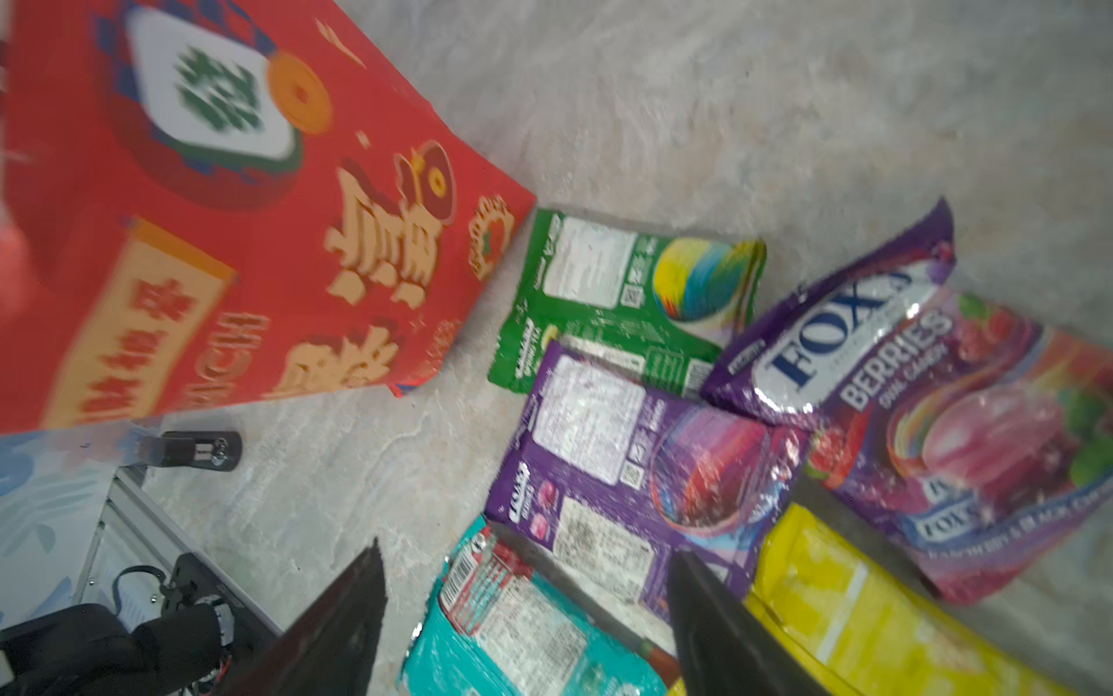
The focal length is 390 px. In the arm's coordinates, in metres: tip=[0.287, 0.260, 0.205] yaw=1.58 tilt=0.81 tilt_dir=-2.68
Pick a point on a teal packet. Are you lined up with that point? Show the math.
Teal packet: pixel (508, 639)
Where the gripper would land if it went straight down: (630, 499)
Error right in the image ≈ -0.084 m
Error up in the image ≈ -0.083 m
Image right, in the arm's axes = (cos(yaw), sin(yaw)) = (cos(1.58), sin(1.58)) = (-0.009, 1.000)
Image up, in the arm's axes = (-sin(yaw), cos(yaw)) = (-1.000, -0.009)
Move = error right * image right + error up * image up = -0.084 * (-0.009, 1.000) + (-0.083) * (-1.000, -0.009) = (0.084, -0.083) m
Goal = tip + move = (0.287, 0.260) + (0.084, -0.083) = (0.371, 0.177) m
Length of the move = sqrt(0.084^2 + (-0.083)^2) = 0.118 m
Lined up (within 0.02 m)? 0.118 >= 0.02, so no
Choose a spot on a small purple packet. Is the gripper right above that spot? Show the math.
Small purple packet: pixel (635, 474)
Where the gripper would land if it went straight down: (630, 499)
Error right in the image ≈ 0.004 m
Error up in the image ≈ 0.013 m
Image right, in the arm's axes = (cos(yaw), sin(yaw)) = (cos(1.58), sin(1.58)) = (-0.009, 1.000)
Image up, in the arm's axes = (-sin(yaw), cos(yaw)) = (-1.000, -0.009)
Move = error right * image right + error up * image up = 0.004 * (-0.009, 1.000) + 0.013 * (-1.000, -0.009) = (-0.013, 0.004) m
Goal = tip + move = (0.287, 0.260) + (-0.013, 0.004) = (0.274, 0.264) m
Length of the move = sqrt((-0.013)^2 + 0.004^2) = 0.014 m
Lined up (within 0.02 m)? 0.014 < 0.02, so yes
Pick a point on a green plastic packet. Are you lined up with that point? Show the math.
Green plastic packet: pixel (643, 300)
Where the gripper would land if it went straight down: (630, 499)
Error right in the image ≈ 0.015 m
Error up in the image ≈ 0.112 m
Image right, in the arm's axes = (cos(yaw), sin(yaw)) = (cos(1.58), sin(1.58)) = (-0.009, 1.000)
Image up, in the arm's axes = (-sin(yaw), cos(yaw)) = (-1.000, -0.009)
Move = error right * image right + error up * image up = 0.015 * (-0.009, 1.000) + 0.112 * (-1.000, -0.009) = (-0.112, 0.014) m
Goal = tip + move = (0.287, 0.260) + (-0.112, 0.014) = (0.175, 0.274) m
Length of the move = sqrt((-0.112)^2 + 0.014^2) = 0.113 m
Lined up (within 0.02 m)? 0.113 >= 0.02, so no
